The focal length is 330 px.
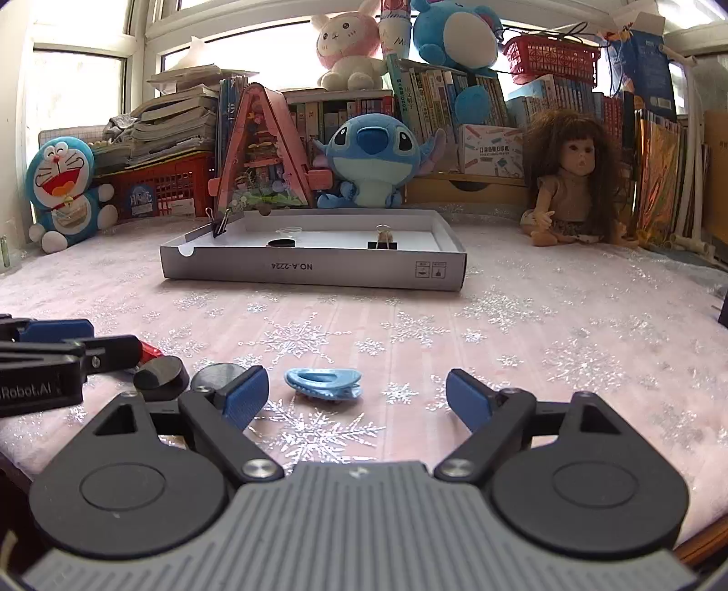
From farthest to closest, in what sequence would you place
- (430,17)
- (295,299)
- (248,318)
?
1. (430,17)
2. (295,299)
3. (248,318)

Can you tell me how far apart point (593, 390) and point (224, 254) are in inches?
12.23

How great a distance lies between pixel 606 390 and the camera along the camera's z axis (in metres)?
0.155

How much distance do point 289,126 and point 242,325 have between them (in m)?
0.413

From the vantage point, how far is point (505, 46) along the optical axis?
570mm

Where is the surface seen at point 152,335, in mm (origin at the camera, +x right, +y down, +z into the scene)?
(-155, 35, 217)

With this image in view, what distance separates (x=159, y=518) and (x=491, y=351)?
0.204 meters

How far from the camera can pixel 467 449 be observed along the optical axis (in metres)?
0.062

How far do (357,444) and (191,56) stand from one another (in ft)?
2.620

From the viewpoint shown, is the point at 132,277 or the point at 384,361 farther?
the point at 132,277

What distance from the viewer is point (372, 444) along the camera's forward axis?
0.457ft

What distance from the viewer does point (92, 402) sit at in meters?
0.141

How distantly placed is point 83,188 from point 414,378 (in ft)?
2.476

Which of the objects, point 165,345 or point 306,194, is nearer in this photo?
point 165,345

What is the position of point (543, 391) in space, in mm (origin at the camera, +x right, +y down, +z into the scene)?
(103, 58, 164)

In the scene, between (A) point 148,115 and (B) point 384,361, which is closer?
(B) point 384,361

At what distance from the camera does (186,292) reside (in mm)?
288

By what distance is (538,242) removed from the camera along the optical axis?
0.450 m

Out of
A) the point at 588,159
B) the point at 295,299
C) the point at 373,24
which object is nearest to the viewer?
the point at 295,299

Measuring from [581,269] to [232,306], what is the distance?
14.93 inches

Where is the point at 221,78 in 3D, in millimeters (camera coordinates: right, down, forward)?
(-299, -456, 588)

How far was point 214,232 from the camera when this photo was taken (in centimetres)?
42.1

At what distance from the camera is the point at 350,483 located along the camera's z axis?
5.3 cm
